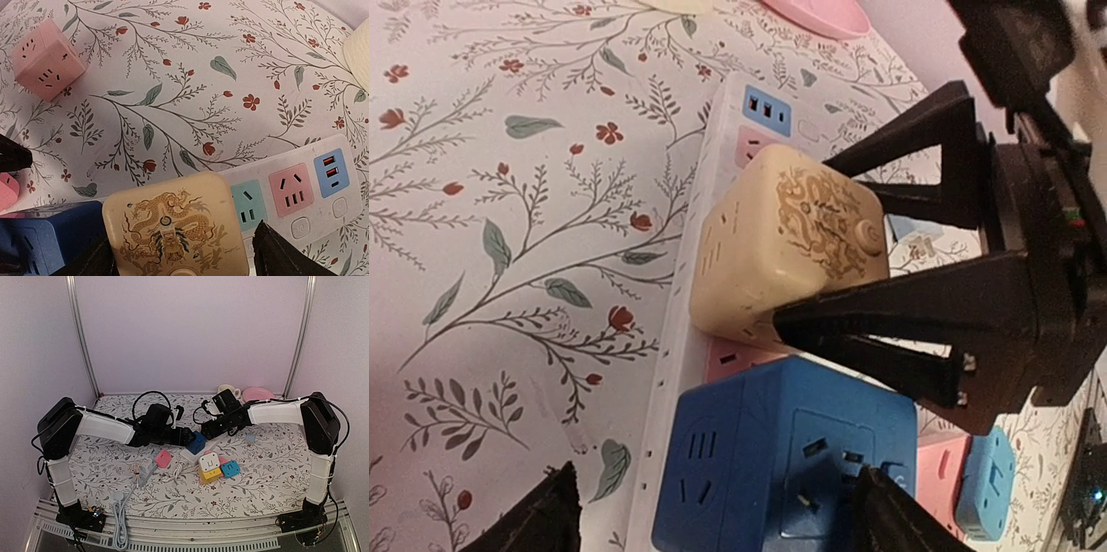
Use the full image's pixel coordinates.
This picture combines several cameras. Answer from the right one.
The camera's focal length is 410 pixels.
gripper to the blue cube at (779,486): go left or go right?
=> right
